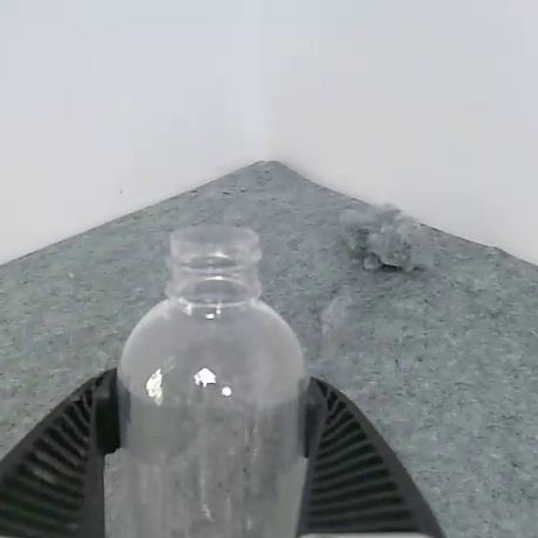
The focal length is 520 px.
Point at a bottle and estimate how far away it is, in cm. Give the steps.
Pixel: (212, 378)
Edges: (118, 393), (306, 393)
Size in the image = 306 - 118 = 188 px
Physical size ≈ 4.3 cm
Distance = focal length · physical size / size in the image = 520 · 4.3 / 188 = 11.9 cm
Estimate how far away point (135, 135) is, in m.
0.525
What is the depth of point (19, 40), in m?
0.427
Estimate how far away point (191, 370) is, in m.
0.115
